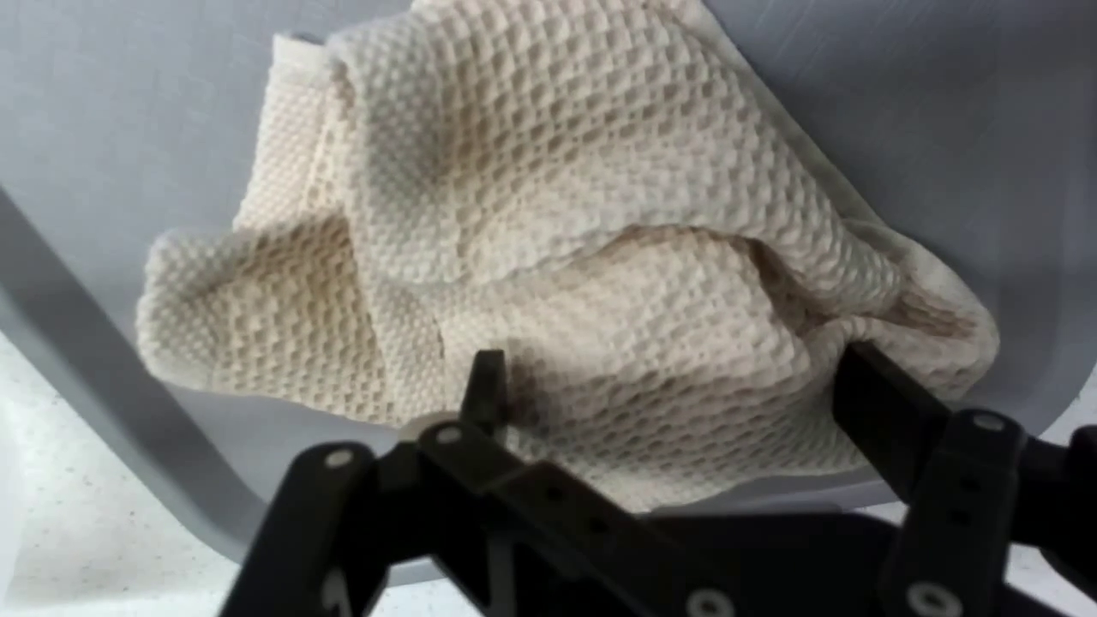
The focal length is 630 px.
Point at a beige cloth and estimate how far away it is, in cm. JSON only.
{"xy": [616, 214], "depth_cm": 13.5}
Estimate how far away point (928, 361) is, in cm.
15.7
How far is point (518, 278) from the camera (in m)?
0.146
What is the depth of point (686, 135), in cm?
13.5
